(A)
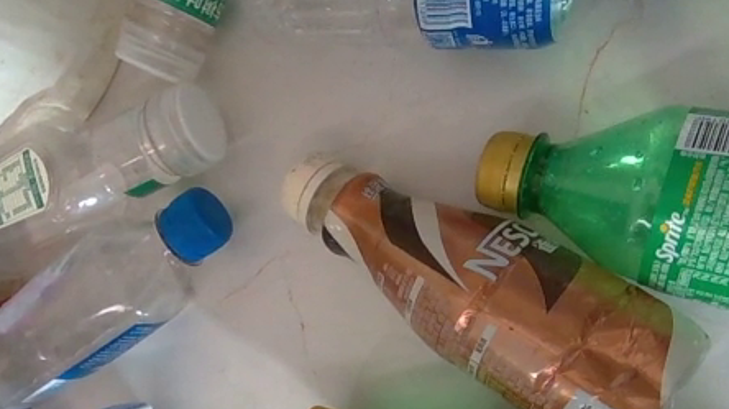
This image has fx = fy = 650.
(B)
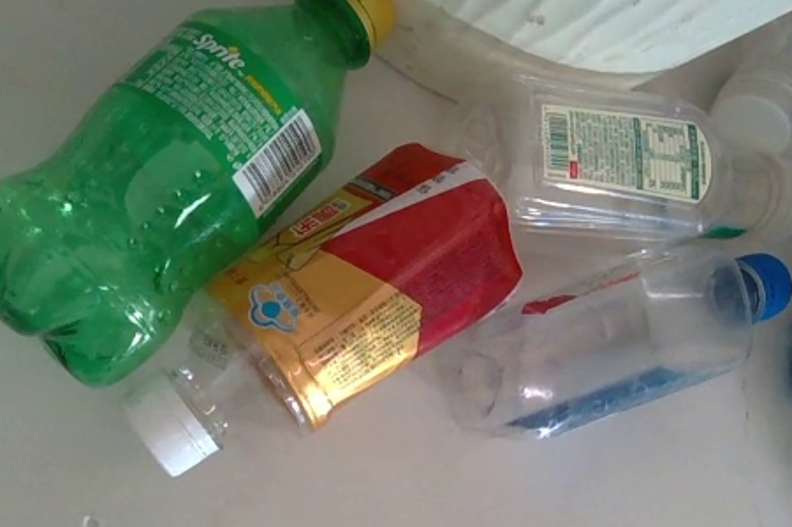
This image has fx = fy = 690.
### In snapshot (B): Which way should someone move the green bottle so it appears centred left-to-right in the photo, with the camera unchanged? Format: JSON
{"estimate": "right"}

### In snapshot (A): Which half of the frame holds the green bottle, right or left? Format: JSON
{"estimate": "right"}

